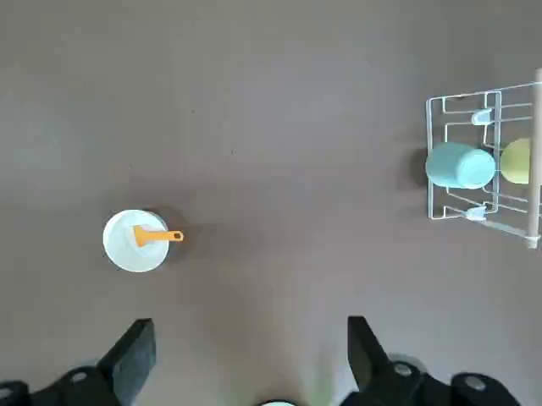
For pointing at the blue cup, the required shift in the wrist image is up.
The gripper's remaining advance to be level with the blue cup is thirty-four centimetres.
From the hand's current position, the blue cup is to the right.
